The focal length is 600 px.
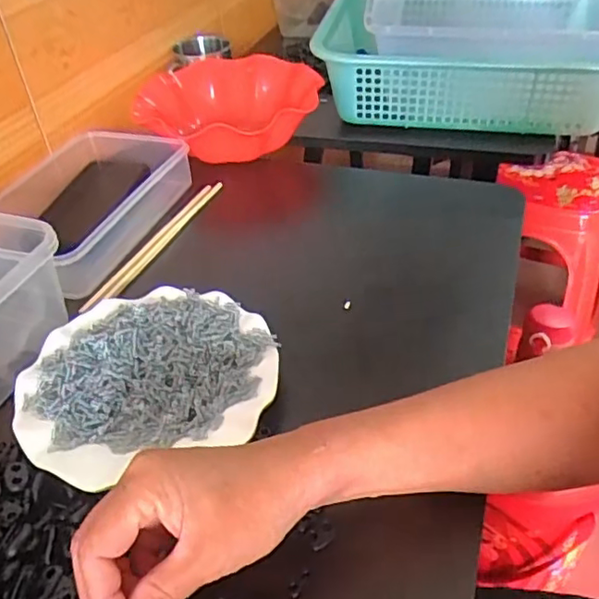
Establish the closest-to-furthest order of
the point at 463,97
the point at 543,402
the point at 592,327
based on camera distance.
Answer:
the point at 543,402, the point at 463,97, the point at 592,327

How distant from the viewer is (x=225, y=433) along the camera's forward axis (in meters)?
0.403

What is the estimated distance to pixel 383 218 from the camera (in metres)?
0.695

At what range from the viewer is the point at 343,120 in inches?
30.55

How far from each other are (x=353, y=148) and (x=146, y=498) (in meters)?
0.588

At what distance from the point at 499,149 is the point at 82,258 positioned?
50.3 cm

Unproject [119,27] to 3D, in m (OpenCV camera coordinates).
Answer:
(-0.229, -0.346, 0.768)

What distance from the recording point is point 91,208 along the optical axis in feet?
2.527

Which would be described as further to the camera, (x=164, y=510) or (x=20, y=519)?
(x=20, y=519)

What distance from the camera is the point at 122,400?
431 millimetres

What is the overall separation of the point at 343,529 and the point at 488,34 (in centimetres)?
53.7

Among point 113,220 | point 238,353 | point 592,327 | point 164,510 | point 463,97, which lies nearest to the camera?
point 164,510

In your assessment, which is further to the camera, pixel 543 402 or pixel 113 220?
pixel 113 220

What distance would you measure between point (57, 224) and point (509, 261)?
553 mm

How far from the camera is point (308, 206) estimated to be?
2.334 ft

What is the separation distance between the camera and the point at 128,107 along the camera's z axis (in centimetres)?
75.4

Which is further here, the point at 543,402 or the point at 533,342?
the point at 533,342

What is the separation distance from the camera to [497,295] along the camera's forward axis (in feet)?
1.715

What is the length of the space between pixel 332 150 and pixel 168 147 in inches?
8.27

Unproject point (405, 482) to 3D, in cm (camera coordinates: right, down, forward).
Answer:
(5.8, 10.0, 32.9)

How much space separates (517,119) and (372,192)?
199mm

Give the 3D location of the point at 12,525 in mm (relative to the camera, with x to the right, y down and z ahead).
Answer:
(-172, 136, 362)

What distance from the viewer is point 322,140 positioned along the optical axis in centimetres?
77.7
